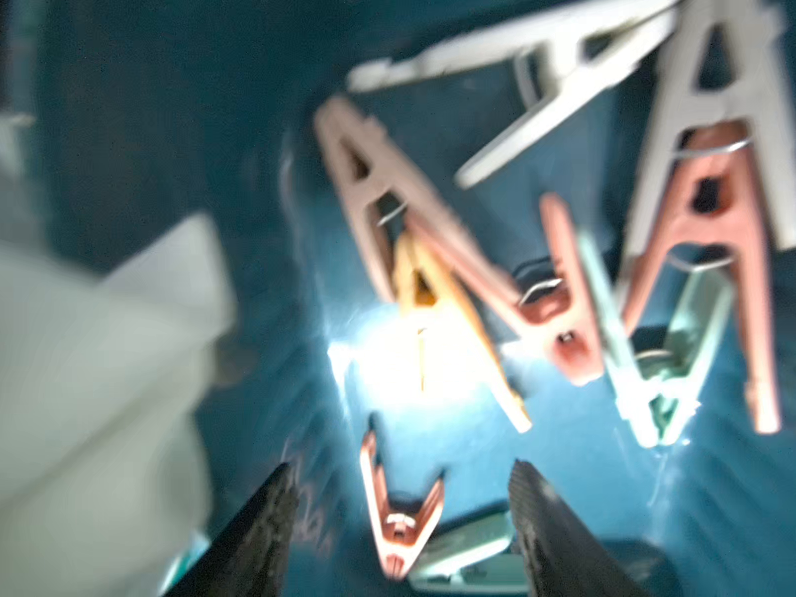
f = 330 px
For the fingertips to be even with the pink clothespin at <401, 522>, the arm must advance 0.03 metres.
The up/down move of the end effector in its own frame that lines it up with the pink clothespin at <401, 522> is 0.07 metres down.
